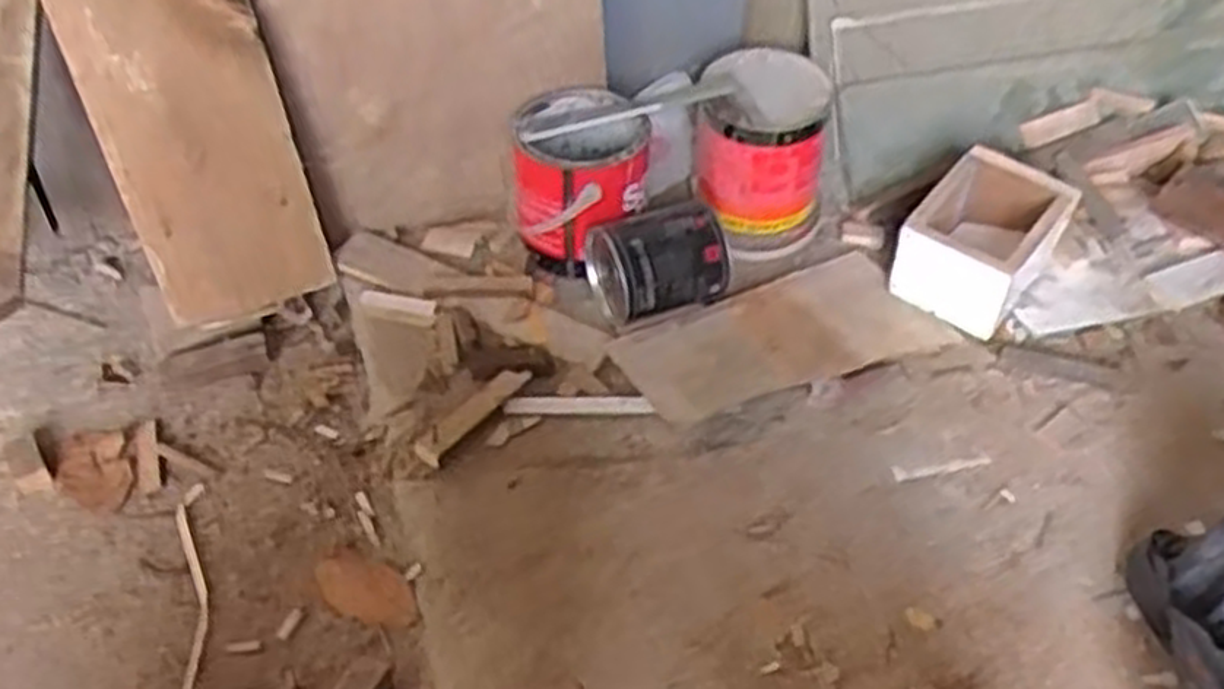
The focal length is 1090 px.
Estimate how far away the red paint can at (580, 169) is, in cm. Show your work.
Edge pixels: (578, 86), (578, 276)
Actual size ≈ 21.3 cm
Size in the image = 276 − 86 = 190 px
Depth = focal length × actual size / size in the image = 1090 × 21.3 / 190 = 122.2 cm
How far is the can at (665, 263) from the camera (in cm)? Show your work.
Edge pixels: (588, 283), (725, 244)
Actual size ≈ 15.2 cm
Size in the image = √((725 − 588)² + (283 − 244)²) = 142 px
Depth = focal length × actual size / size in the image = 1090 × 15.2 / 142 = 116.7 cm
